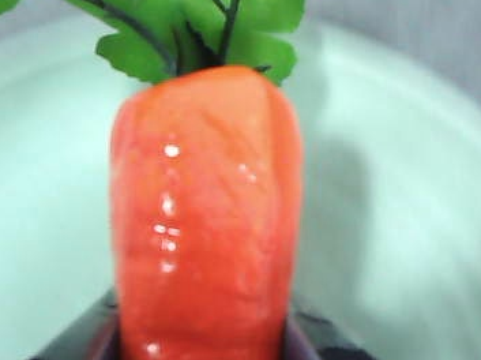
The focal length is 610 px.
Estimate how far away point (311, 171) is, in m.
0.166
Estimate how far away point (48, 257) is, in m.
0.169
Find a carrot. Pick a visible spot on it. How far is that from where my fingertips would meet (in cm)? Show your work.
Where the fingertips would meet: pixel (201, 302), depth ≈ 13.4 cm
Carrot: pixel (205, 267), depth ≈ 10.4 cm
Ahead = object depth - fingertip depth = 10.4 - 13.4 = -3.0 cm
Right of the fingertips ≈ 0.1 cm
Down from the fingertips ≈ -1.2 cm
Distance = √(ahead² + right² + down²) = √((-3.0)² + 0.1² + (-1.2)²) = 3.2 cm
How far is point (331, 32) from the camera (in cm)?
18.7
